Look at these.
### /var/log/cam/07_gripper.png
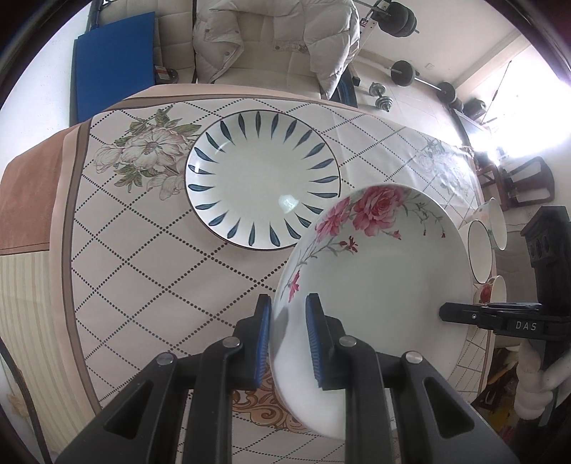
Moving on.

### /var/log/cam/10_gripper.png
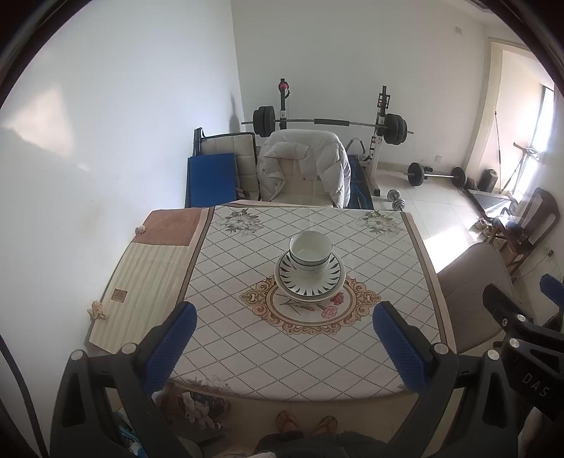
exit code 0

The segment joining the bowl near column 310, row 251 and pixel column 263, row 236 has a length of 24.7 cm.
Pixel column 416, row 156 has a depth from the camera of 227.7 cm.
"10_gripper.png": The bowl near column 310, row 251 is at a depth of 57.9 cm.
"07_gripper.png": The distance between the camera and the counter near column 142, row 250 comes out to 21.5 cm.
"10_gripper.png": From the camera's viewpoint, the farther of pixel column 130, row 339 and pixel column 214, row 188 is pixel column 214, row 188.
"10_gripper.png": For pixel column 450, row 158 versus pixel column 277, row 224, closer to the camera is pixel column 277, row 224.
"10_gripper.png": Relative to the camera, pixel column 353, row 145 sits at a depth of 222.1 cm.
